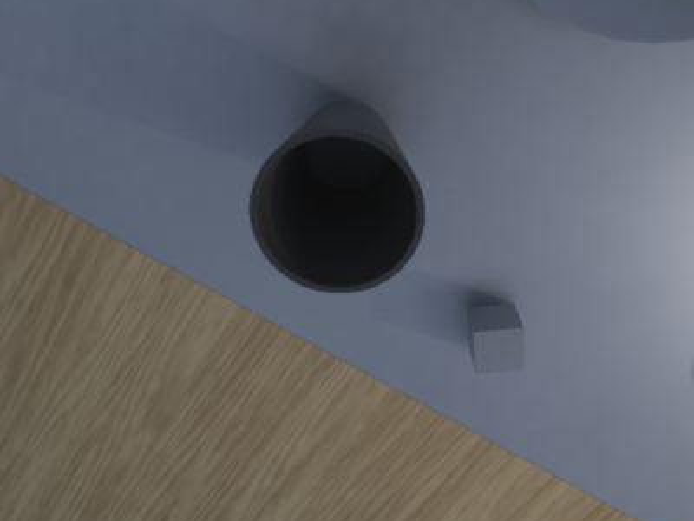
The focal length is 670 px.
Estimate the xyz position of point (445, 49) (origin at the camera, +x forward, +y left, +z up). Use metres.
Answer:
(0.319, -0.047, 0.099)

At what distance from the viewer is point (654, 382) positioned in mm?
394

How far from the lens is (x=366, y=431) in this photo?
131.5 cm

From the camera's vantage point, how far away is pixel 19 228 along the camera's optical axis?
115.9cm

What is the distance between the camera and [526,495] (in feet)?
4.505

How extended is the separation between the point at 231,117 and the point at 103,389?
108.7 centimetres

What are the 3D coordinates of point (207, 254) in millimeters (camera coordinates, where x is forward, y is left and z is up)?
(370, 75, 3)

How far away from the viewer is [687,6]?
0.291 meters

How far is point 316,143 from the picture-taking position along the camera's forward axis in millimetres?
337

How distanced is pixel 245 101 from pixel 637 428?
1.001 ft

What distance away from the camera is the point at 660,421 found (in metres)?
0.406

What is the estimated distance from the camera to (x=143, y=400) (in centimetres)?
130.2

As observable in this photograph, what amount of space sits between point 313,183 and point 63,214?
92.8cm
